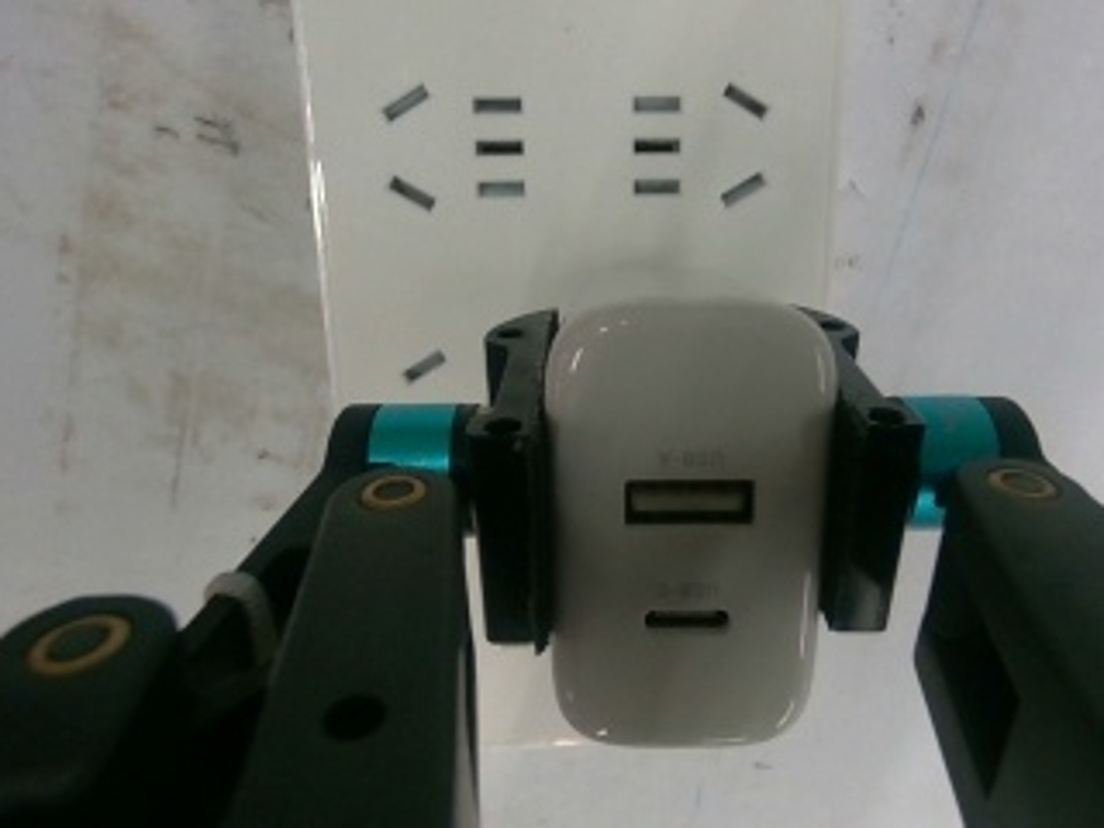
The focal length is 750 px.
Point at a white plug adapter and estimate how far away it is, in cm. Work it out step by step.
Pixel: (691, 384)
Opposite edges: (557, 522), (822, 522)
Span in the image = 822 - 557 = 265 px
Physical span ≈ 3.2 cm
Depth = focal length * physical span / span in the image = 750 * 3.2 / 265 = 9.1 cm
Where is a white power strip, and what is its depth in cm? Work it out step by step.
Pixel: (574, 146)
Opposite edges: (315, 201), (833, 201)
Span in the image = 833 - 315 = 518 px
Physical span ≈ 8.5 cm
Depth = focal length * physical span / span in the image = 750 * 8.5 / 518 = 12.3 cm
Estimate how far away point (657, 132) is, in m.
0.120
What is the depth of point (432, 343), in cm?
12.7
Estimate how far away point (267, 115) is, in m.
0.143
